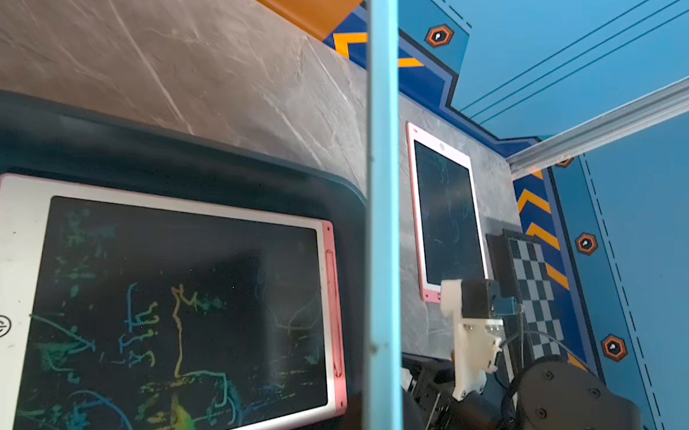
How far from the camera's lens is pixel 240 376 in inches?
13.64

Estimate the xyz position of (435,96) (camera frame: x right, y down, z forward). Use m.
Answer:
(0.177, -0.216, 0.729)

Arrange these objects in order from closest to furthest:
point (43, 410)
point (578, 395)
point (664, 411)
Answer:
1. point (578, 395)
2. point (43, 410)
3. point (664, 411)

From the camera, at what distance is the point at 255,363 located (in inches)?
14.06

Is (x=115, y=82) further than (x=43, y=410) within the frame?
Yes

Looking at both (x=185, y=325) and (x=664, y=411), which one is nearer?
(x=185, y=325)

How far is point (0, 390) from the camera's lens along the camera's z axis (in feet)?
0.852

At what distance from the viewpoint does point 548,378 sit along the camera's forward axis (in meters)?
0.247

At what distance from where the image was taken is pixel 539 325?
689 millimetres

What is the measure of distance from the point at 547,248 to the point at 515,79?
0.382 meters

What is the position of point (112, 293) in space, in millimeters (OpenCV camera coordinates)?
(-166, 52, 306)

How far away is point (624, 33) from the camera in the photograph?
582mm

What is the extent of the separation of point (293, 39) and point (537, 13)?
36.8cm

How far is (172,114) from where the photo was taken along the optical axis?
0.395 metres

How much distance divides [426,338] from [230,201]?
32.3 cm

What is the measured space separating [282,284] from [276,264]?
0.064ft

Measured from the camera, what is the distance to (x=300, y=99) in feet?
1.679
